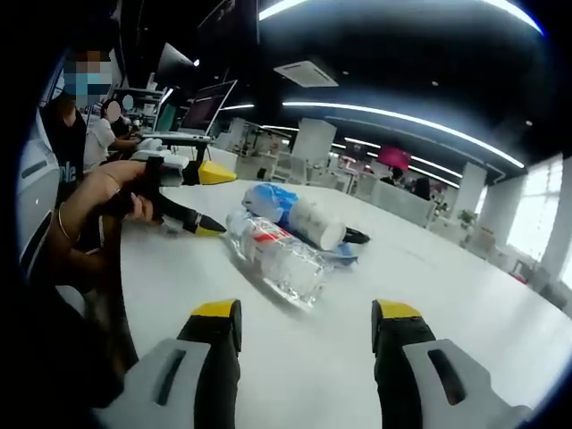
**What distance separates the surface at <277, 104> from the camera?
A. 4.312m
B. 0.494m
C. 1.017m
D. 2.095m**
A

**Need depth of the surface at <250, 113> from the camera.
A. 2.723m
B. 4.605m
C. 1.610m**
B

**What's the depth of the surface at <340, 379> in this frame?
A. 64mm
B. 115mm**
B

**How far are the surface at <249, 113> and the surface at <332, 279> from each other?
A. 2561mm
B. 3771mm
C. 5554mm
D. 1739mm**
C

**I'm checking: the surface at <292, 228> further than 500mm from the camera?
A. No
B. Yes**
A

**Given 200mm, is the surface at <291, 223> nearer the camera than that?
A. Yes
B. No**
B

